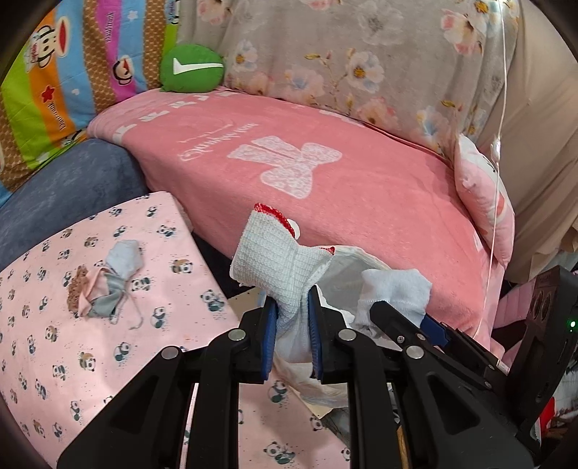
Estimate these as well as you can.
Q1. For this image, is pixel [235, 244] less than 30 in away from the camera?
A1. yes

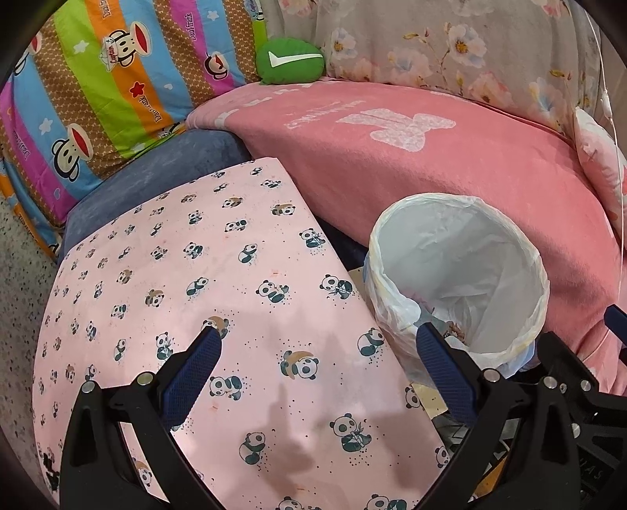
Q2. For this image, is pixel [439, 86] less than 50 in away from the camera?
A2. yes

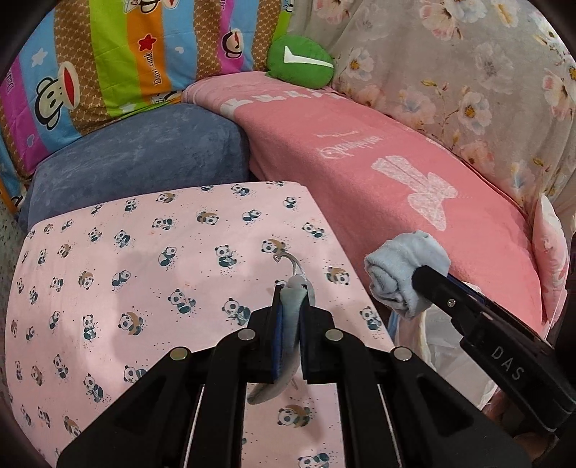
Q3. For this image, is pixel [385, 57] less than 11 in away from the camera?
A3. no

